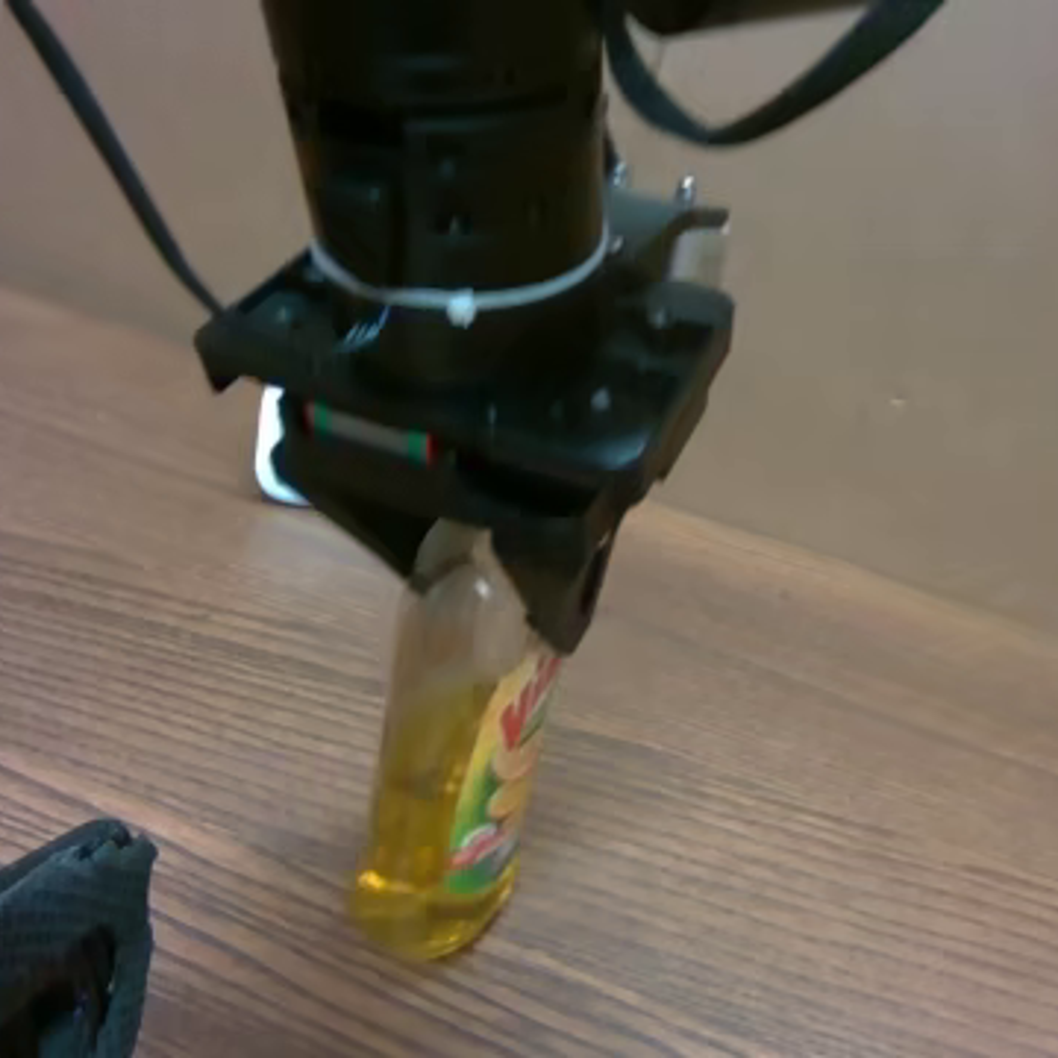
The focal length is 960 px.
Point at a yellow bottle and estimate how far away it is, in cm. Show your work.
Pixel: (474, 665)
Endpoints: (385, 730), (532, 761)
Apparent size = sqrt((532 - 385)^2 + (761 - 730)^2) = 150 px
Physical size ≈ 4.1 cm
Depth = focal length * physical size / apparent size = 960 * 4.1 / 150 = 26.2 cm
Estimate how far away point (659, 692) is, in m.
0.449
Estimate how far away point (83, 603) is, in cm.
40.0
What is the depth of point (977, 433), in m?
0.588
